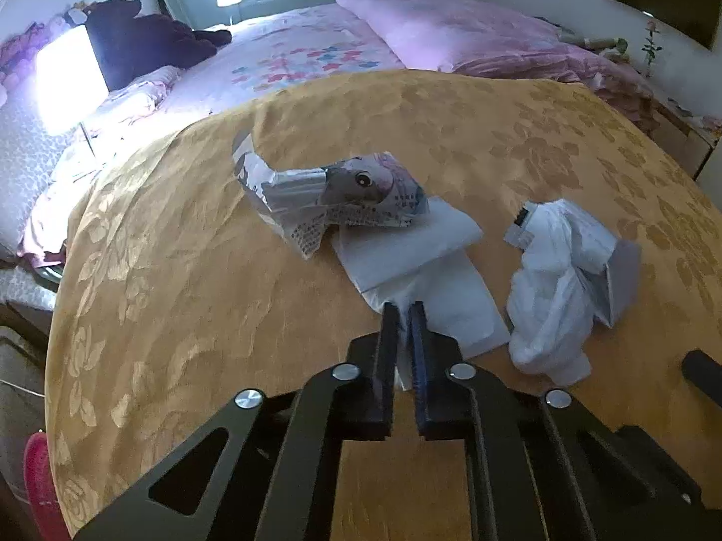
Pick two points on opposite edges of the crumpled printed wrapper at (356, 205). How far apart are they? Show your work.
True span ≈ 7.7 cm
Edge pixels: (244, 191), (419, 214)
Apparent span = sqrt((419 - 244)^2 + (214 - 191)^2) = 177 px
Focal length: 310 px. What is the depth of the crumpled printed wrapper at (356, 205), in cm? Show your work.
Depth = focal length * true span / apparent span = 310 * 7.7 / 177 = 13.5 cm
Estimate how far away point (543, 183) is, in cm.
19.4
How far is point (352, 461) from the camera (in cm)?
9.1
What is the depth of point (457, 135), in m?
0.223
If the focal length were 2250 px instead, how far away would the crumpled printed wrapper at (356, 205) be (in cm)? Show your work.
Depth = focal length * true span / apparent span = 2250 * 7.7 / 177 = 97.9 cm
